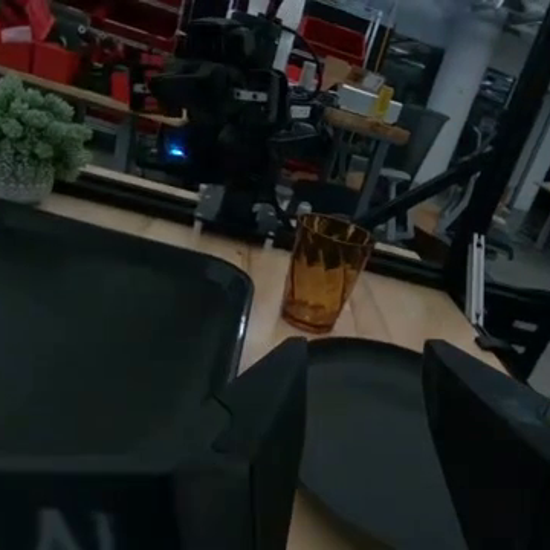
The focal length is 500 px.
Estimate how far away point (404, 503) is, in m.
0.337
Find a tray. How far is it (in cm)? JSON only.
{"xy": [38, 330], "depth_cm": 39.9}
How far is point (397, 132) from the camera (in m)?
2.524
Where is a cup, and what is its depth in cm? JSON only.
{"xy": [333, 243], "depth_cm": 49.8}
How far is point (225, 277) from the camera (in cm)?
58.0
